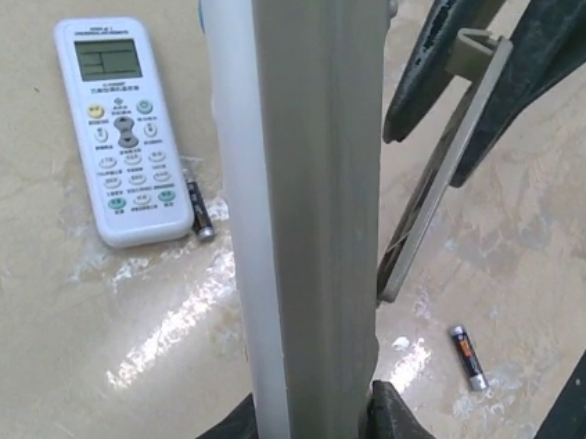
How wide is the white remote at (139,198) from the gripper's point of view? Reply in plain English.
About 48mm, judging by the image.
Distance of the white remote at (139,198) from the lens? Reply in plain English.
Around 281mm.
